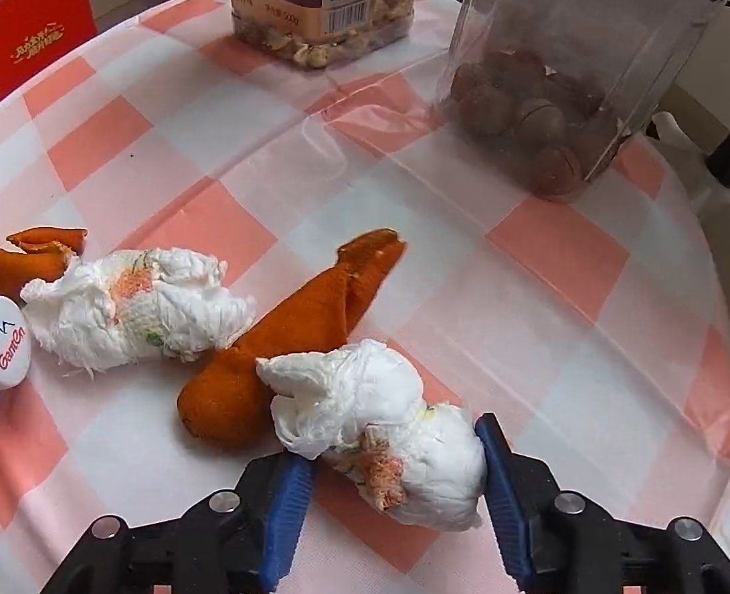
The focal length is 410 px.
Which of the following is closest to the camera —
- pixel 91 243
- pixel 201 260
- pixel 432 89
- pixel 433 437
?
pixel 433 437

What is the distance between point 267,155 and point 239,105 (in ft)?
0.159

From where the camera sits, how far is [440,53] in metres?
0.226

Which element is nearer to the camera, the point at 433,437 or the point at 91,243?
the point at 433,437

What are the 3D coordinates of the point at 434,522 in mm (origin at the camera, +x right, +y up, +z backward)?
(17, -59, -96)

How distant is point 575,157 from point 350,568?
188mm

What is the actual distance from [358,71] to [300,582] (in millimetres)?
239

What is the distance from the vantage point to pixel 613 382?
136 mm

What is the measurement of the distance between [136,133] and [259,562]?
206mm

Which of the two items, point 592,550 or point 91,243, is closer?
point 592,550

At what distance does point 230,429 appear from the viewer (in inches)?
4.38

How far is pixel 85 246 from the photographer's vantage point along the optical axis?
14.9 cm

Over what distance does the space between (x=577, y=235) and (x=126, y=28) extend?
1.198 feet

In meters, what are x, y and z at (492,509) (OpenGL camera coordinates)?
(0.031, -0.052, -0.088)

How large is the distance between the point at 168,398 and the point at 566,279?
0.518 feet

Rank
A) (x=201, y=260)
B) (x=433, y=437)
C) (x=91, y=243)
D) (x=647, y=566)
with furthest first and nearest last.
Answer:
(x=91, y=243) > (x=201, y=260) > (x=433, y=437) > (x=647, y=566)

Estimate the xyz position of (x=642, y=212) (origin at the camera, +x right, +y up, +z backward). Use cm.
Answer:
(14.7, 4.8, -18.2)

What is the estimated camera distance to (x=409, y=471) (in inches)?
3.66

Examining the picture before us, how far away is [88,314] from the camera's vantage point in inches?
4.33

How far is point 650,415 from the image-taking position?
5.10 inches

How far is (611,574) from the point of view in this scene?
0.160ft

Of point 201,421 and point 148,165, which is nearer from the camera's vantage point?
point 201,421

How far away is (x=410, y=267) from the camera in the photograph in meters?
0.152
